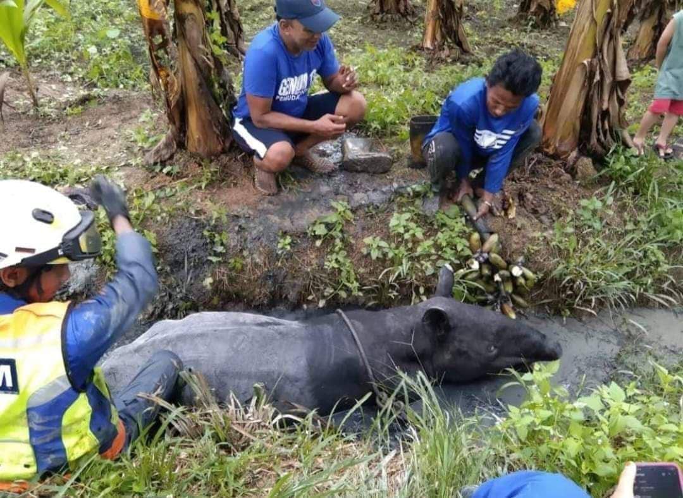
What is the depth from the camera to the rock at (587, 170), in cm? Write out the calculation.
Opposite edges: (583, 156), (583, 182)
Actual span across the view: about 24.2 cm
Apparent span = 182 - 156 = 26 px
Focal length: about 560 px
Distance = focal length * actual span / apparent span = 560 * 24.2 / 26 = 521.2 cm
